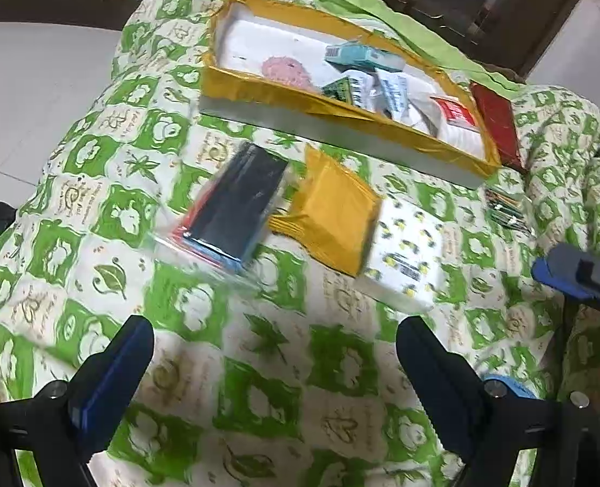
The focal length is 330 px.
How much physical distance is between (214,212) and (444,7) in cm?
116.6

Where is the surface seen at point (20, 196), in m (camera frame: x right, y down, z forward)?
(-0.651, -0.103, 0.566)

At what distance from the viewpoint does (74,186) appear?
182 mm

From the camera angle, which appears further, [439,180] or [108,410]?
[439,180]

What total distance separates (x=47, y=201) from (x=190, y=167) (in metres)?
0.11

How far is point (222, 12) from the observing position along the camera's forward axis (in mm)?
262

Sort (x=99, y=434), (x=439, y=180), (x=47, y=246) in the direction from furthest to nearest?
(x=439, y=180), (x=47, y=246), (x=99, y=434)

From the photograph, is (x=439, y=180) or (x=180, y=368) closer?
(x=180, y=368)

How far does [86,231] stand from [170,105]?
0.11 meters

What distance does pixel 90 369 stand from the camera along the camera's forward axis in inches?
2.87

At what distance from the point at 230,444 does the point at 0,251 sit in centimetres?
21.3

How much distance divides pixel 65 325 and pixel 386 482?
0.20 metres

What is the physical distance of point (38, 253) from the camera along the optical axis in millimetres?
161

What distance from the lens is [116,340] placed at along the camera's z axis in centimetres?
8.8

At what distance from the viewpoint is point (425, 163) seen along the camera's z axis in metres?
0.29

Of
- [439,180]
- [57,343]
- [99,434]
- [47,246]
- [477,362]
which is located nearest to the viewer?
[99,434]

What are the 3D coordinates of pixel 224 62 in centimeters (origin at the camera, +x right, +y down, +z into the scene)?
(-6.8, -16.8, 27.0)

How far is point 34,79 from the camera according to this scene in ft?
2.43

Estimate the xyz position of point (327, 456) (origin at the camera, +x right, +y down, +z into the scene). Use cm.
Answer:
(1.5, 10.8, 14.2)

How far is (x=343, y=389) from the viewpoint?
6.80 inches

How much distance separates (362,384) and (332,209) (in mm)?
105

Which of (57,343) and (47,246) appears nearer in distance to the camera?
(57,343)

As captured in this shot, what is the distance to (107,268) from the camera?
6.40 inches
